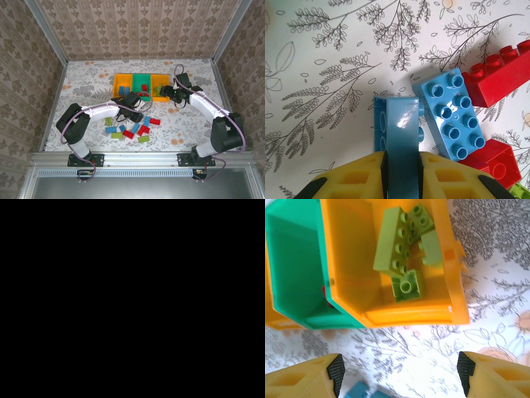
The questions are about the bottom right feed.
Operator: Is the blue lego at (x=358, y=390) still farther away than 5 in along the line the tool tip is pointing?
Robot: No
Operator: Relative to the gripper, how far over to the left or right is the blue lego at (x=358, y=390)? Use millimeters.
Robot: Around 61 mm to the left.
